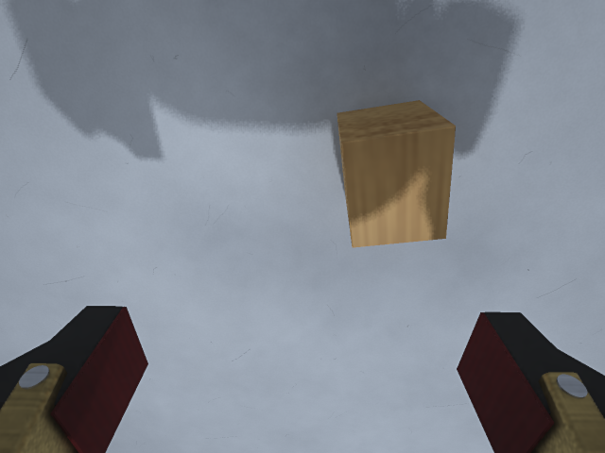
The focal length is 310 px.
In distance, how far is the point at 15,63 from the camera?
11.3 centimetres

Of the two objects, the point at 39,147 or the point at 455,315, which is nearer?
the point at 39,147

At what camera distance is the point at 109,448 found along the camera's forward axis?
273mm

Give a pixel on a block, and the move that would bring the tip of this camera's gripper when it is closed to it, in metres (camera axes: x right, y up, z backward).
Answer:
[396, 173], offset (0.026, 0.045, -0.003)

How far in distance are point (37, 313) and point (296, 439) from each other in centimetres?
19.9

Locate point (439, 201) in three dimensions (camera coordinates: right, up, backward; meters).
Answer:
(0.040, 0.007, -0.092)

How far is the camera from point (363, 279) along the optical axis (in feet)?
0.51

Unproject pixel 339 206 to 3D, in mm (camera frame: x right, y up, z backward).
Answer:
(16, 9, -136)

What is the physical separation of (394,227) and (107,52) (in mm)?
115

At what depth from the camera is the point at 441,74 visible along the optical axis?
10.7cm

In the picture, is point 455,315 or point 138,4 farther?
point 455,315

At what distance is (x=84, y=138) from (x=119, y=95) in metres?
0.03

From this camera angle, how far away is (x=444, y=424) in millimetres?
222

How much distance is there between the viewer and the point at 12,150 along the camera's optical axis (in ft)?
0.43

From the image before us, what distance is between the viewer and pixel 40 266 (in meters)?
0.17

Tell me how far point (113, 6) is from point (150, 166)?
0.06m

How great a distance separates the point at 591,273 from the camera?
0.481ft
